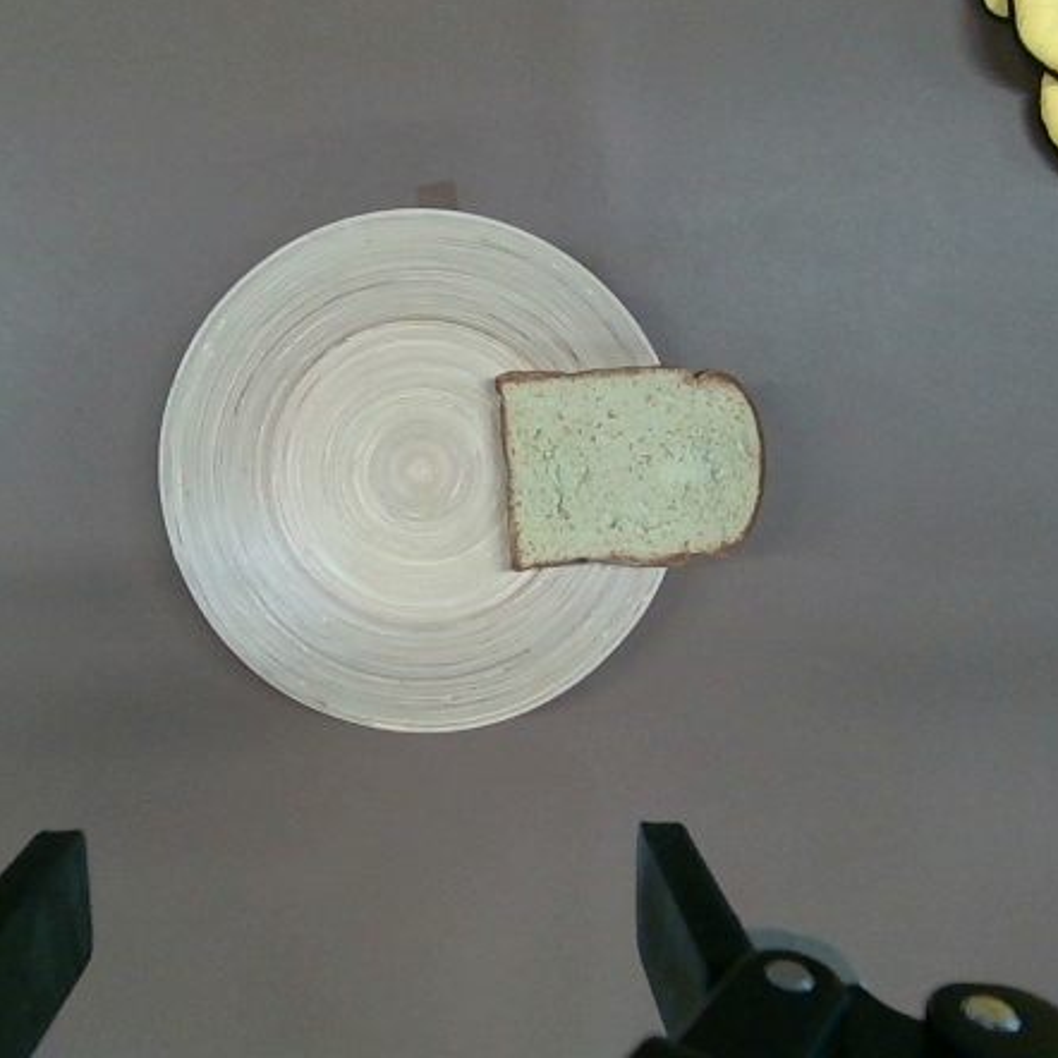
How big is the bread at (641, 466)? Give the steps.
Real span ≈ 13.8 cm
Opposite edges: (509, 471), (762, 463)
Span in the image = √((762 − 509)² + (471 − 463)²) = 253 px
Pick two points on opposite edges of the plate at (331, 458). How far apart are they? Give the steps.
Real span ≈ 29.9 cm
Opposite edges: (403, 211), (415, 728)
Span in the image = √((415 − 403)² + (728 − 211)²) = 517 px
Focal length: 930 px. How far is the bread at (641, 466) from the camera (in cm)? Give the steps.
Distance = focal length × real span / span in the image = 930 × 13.8 / 253 = 50.7 cm
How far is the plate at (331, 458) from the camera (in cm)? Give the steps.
Distance = focal length × real span / span in the image = 930 × 29.9 / 517 = 53.8 cm
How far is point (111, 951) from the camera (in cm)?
61.0
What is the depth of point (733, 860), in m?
0.589
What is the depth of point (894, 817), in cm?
58.2
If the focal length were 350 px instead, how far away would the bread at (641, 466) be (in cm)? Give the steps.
Distance = focal length × real span / span in the image = 350 × 13.8 / 253 = 19.1 cm
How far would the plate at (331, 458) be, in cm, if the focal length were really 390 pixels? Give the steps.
Distance = focal length × real span / span in the image = 390 × 29.9 / 517 = 22.6 cm
